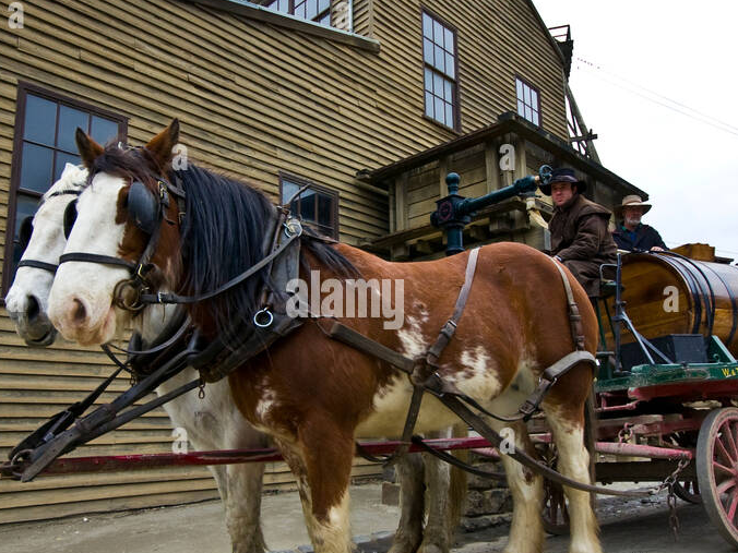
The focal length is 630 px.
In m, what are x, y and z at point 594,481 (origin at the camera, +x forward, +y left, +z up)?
(3.63, -1.31, -1.21)

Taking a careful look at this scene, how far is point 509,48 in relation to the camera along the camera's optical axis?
14.8 meters

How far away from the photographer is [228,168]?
27.1ft

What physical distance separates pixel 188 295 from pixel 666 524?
15.7ft

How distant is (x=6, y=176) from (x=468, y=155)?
5837 mm

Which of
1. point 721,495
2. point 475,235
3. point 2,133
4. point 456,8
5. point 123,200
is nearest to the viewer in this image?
point 123,200

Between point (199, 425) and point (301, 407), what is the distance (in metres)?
0.93

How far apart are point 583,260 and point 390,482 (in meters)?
3.79

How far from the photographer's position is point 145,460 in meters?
2.60

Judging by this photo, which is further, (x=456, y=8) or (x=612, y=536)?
(x=456, y=8)

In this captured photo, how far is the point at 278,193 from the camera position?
881cm

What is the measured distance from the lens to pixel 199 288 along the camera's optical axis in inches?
102

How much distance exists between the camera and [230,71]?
8.71 m

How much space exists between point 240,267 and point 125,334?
1.86 ft

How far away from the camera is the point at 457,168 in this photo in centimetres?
936

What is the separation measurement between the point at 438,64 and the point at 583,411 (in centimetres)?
1006

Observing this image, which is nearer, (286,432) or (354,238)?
(286,432)

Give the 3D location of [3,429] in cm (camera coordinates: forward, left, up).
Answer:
(588, 355, -149)

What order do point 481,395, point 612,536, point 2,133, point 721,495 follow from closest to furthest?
point 481,395 → point 721,495 → point 612,536 → point 2,133

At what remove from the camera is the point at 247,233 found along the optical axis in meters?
2.78

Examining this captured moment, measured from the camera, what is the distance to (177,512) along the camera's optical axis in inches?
258

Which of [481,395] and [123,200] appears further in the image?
[481,395]

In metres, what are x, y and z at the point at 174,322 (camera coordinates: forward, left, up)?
(2.86, 0.90, -0.22)
